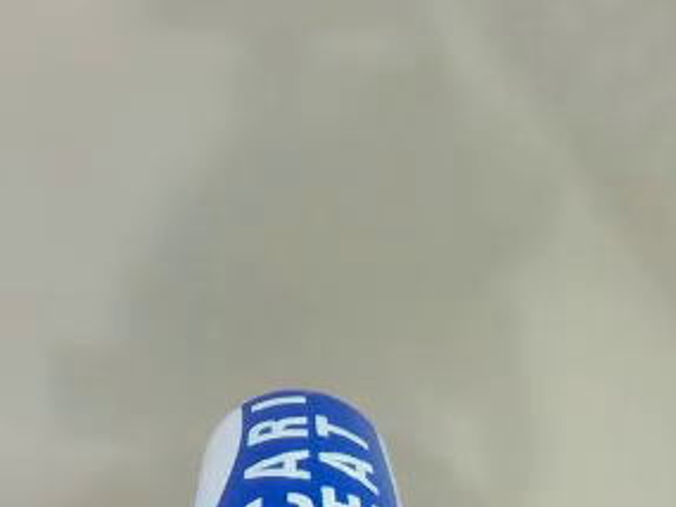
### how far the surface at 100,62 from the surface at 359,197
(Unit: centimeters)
9.0 centimeters.

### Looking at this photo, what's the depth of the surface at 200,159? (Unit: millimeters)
262 millimeters.

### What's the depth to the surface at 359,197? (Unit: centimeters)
26.9 centimeters.

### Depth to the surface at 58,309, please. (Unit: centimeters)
26.1 centimeters.

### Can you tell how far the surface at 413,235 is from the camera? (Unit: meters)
0.272 meters.

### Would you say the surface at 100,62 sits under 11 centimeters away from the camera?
No.

